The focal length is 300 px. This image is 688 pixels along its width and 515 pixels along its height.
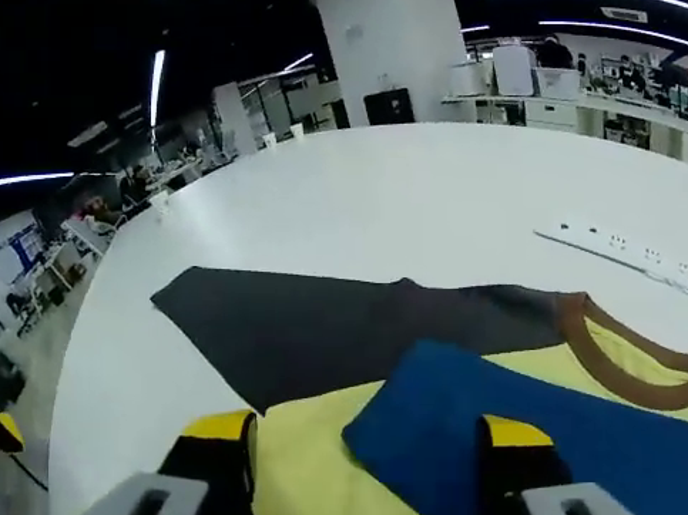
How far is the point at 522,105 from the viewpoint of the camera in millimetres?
1611

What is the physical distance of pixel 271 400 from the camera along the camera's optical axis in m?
0.170

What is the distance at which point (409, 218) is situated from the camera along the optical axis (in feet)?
1.123

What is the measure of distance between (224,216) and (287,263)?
32.1 cm

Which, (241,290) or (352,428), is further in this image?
(241,290)

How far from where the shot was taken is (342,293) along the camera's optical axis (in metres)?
0.247

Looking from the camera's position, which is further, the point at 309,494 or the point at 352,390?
the point at 352,390

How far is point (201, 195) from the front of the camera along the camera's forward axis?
0.898 metres

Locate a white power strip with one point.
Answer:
[644,265]

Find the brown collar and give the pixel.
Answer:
(630,347)

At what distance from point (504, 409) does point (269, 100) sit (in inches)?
229.88

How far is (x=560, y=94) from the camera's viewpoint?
139.5 centimetres

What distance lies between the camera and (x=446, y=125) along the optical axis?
2.871 ft

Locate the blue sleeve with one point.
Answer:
[559,447]

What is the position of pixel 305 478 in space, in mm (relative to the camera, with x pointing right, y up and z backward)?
(-21, -108, -118)

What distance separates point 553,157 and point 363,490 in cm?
57.6

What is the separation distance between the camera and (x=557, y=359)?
0.133 metres

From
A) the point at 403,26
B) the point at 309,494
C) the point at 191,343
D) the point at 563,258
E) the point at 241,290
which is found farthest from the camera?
the point at 403,26

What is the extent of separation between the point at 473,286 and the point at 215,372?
208 millimetres

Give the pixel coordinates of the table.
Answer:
[430,205]

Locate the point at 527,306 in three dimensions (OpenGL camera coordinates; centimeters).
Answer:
(12.4, -3.2, -17.4)
